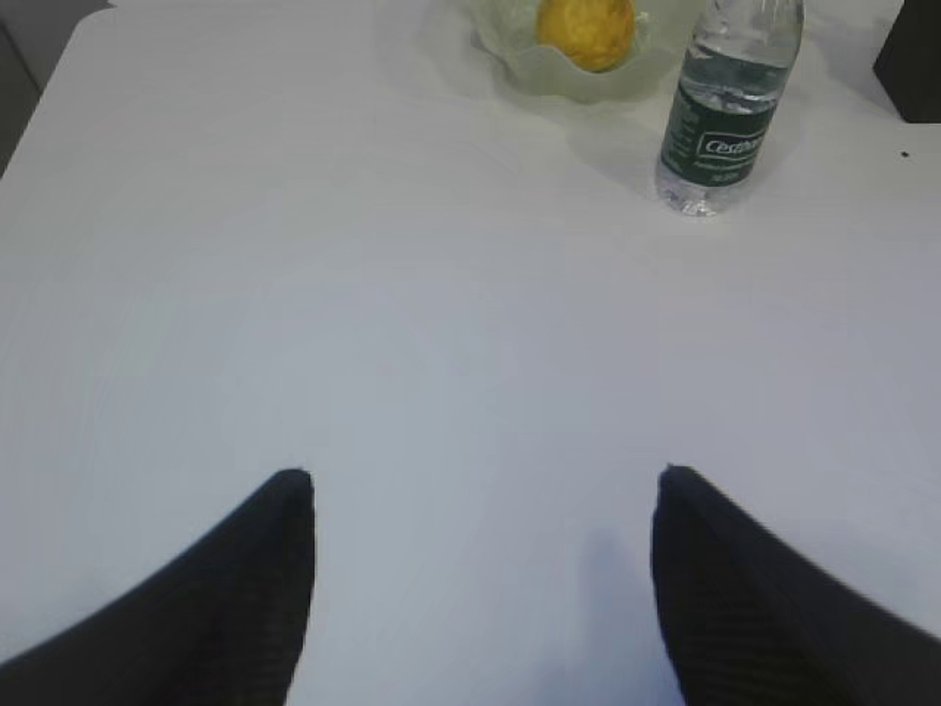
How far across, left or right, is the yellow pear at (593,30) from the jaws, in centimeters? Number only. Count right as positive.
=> 7.6
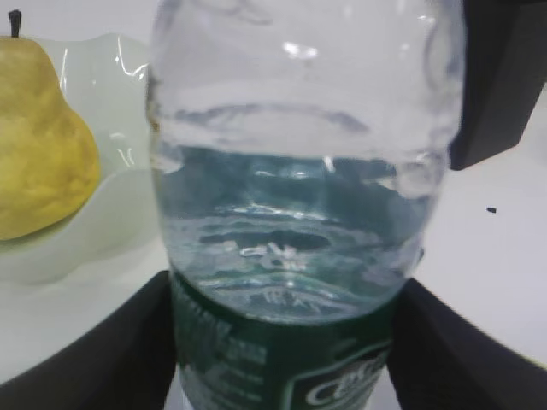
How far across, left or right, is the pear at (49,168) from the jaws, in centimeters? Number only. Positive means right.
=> -9.9
